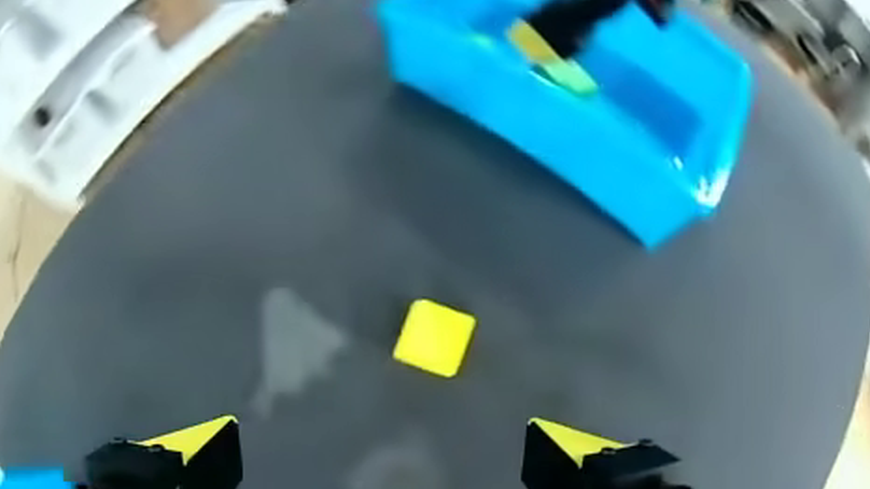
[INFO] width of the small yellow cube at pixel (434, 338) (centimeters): 3.2
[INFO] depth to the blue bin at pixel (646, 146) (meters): 0.153
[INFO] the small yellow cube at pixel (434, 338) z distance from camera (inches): 7.3
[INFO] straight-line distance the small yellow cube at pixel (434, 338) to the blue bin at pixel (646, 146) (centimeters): 14.5
